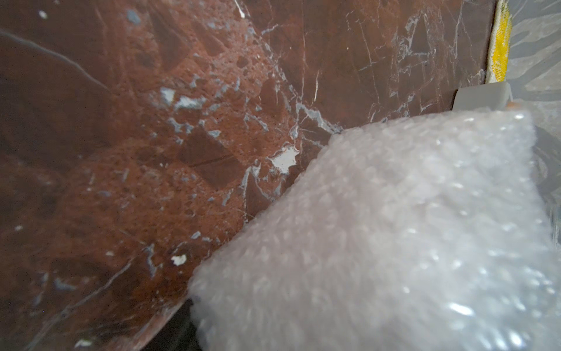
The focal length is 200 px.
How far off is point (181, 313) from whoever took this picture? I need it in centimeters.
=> 6.7 cm
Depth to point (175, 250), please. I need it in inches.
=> 3.7 in
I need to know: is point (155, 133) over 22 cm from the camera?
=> no
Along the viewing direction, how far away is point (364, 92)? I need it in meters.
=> 0.168 m
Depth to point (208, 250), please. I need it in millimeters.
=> 103 mm
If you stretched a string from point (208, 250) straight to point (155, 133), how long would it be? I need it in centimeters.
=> 5.9 cm
